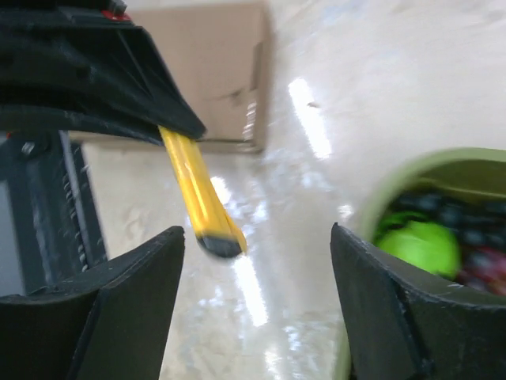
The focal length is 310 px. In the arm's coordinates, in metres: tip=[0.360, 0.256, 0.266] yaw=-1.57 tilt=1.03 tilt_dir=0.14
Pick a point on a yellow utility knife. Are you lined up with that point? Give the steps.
Yellow utility knife: pixel (217, 233)
Spot straight below the gripper: (301, 235)
Offset right in the image ≈ -0.031 m
Offset up in the image ≈ 0.000 m
Image right, in the arm's axes = (cos(yaw), sin(yaw)) = (cos(-1.57), sin(-1.57)) = (0.001, -1.000)
Image up, in the arm's axes = (-sin(yaw), cos(yaw)) = (1.000, 0.001)
Move = offset right * image right + offset up * image up = -0.031 * (0.001, -1.000) + 0.000 * (1.000, 0.001) = (0.000, 0.031) m
Goal = tip + move = (0.360, 0.256) + (0.000, 0.031) = (0.360, 0.287) m
Length of the move = sqrt(0.000^2 + 0.031^2) = 0.031 m
Lined up (within 0.02 m)? 0.031 >= 0.02, so no
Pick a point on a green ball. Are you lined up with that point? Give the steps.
Green ball: pixel (424, 245)
Spot straight below the gripper: (301, 235)
Offset right in the image ≈ 0.116 m
Offset up in the image ≈ -0.009 m
Image right, in the arm's axes = (cos(yaw), sin(yaw)) = (cos(-1.57), sin(-1.57)) = (0.001, -1.000)
Image up, in the arm's axes = (-sin(yaw), cos(yaw)) = (1.000, 0.001)
Move = offset right * image right + offset up * image up = 0.116 * (0.001, -1.000) + (-0.009) * (1.000, 0.001) = (-0.009, -0.116) m
Goal = tip + move = (0.360, 0.256) + (-0.009, -0.116) = (0.351, 0.140) m
Length of the move = sqrt((-0.009)^2 + (-0.116)^2) = 0.116 m
Lined up (within 0.02 m)? 0.116 >= 0.02, so no
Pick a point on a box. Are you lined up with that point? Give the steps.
Box: pixel (213, 47)
Spot straight below the gripper: (301, 235)
Offset right in the image ≈ -0.100 m
Offset up in the image ≈ 0.234 m
Image right, in the arm's axes = (cos(yaw), sin(yaw)) = (cos(-1.57), sin(-1.57)) = (0.001, -1.000)
Image up, in the arm's axes = (-sin(yaw), cos(yaw)) = (1.000, 0.001)
Move = offset right * image right + offset up * image up = -0.100 * (0.001, -1.000) + 0.234 * (1.000, 0.001) = (0.234, 0.100) m
Goal = tip + move = (0.360, 0.256) + (0.234, 0.100) = (0.594, 0.356) m
Length of the move = sqrt(0.234^2 + 0.100^2) = 0.254 m
Lined up (within 0.02 m)? 0.254 >= 0.02, so no
